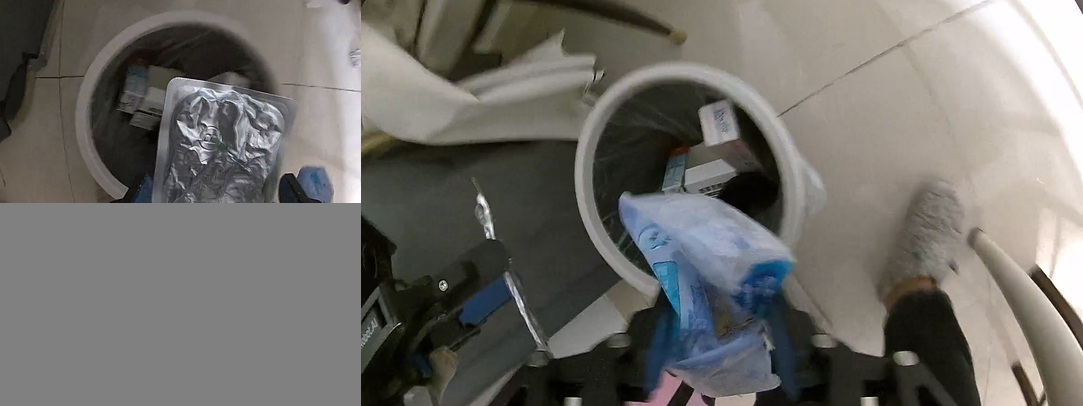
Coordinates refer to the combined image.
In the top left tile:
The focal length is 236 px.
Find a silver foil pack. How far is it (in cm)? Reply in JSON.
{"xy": [218, 185], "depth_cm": 10.9}
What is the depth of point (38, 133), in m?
0.406
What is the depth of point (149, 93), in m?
0.350
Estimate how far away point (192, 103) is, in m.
0.111
